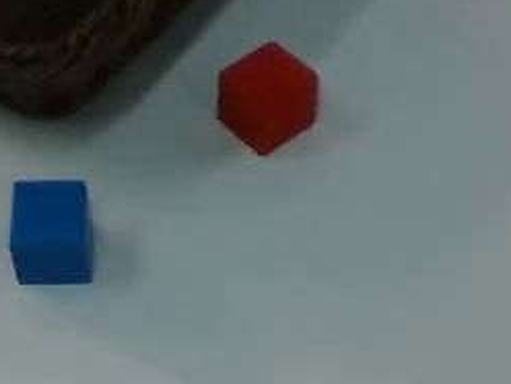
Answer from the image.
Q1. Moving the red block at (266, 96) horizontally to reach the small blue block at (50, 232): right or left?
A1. Left

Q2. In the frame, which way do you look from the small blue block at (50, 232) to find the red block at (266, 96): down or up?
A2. Up

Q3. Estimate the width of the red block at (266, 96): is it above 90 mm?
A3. No

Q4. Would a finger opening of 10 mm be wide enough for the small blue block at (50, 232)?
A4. No

